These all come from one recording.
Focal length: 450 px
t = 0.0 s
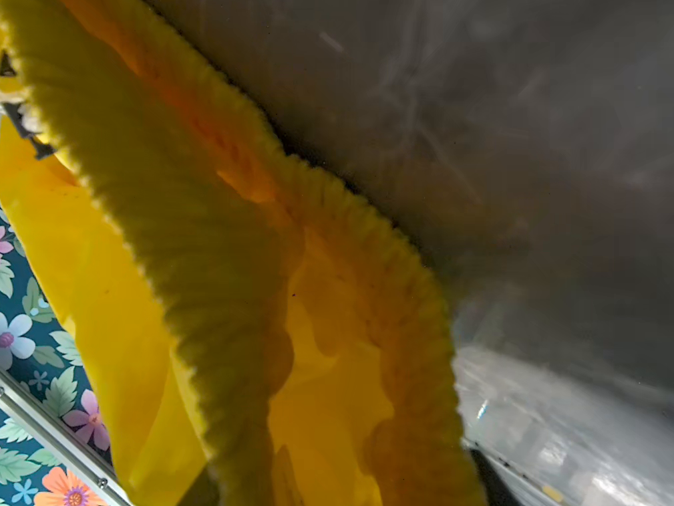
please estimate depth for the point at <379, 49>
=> 5.0 cm.
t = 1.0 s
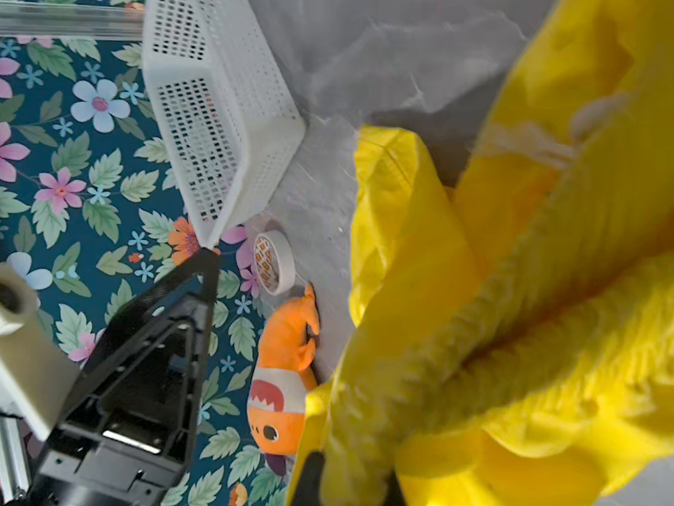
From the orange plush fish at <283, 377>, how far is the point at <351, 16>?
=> 44.3 cm.
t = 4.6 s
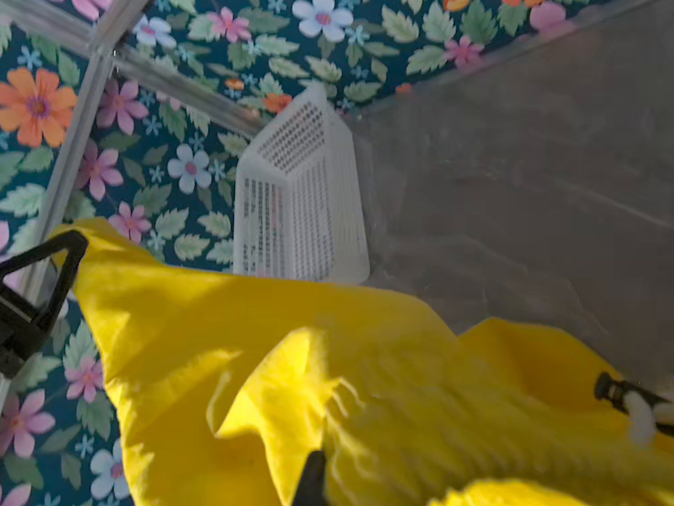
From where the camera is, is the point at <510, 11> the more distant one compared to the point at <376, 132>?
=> No.
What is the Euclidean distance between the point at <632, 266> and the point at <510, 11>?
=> 33.8 cm.
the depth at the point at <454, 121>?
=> 63.7 cm.
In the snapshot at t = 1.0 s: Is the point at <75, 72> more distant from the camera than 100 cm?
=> No.
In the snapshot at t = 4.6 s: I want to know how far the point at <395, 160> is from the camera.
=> 70.8 cm.
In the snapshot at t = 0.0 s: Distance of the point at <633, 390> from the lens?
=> 7.0 cm.
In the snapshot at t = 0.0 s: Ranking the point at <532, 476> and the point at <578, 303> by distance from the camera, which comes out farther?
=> The point at <532, 476>.
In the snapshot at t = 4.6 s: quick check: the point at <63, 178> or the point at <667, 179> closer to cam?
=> The point at <667, 179>.
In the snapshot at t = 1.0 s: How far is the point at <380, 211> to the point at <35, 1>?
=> 67.4 cm.
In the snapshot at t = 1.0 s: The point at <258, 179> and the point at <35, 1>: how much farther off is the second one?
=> 11.7 cm.
